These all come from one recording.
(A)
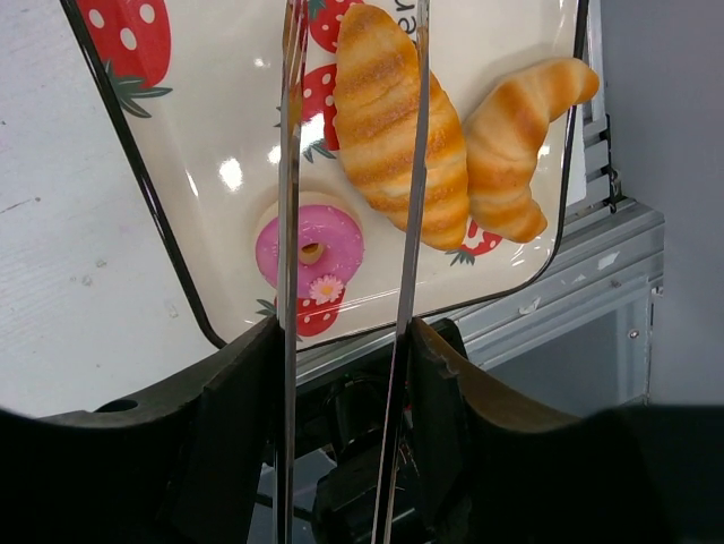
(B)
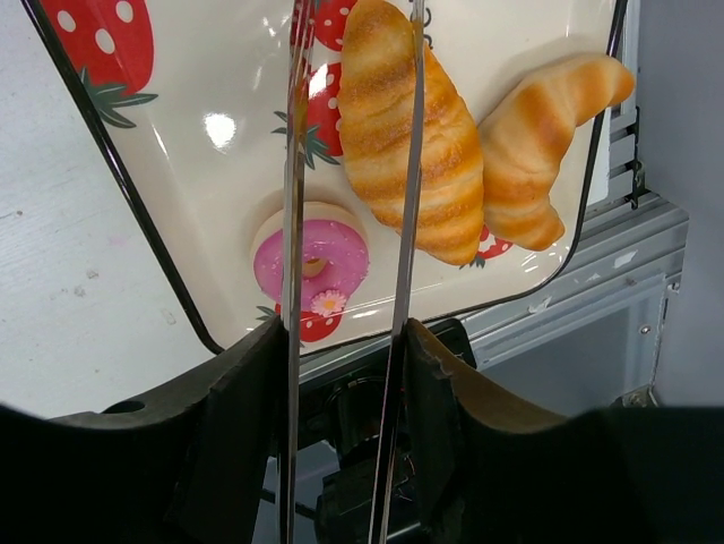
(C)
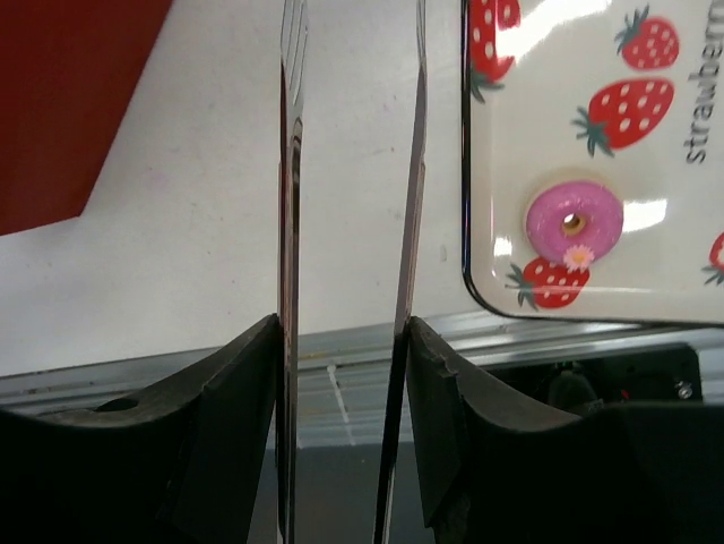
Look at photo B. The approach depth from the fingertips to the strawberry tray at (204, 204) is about 4.1 inches.
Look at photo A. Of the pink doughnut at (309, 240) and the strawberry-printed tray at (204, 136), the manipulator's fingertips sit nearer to the pink doughnut.
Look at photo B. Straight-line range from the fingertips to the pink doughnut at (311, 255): 4.0 inches.
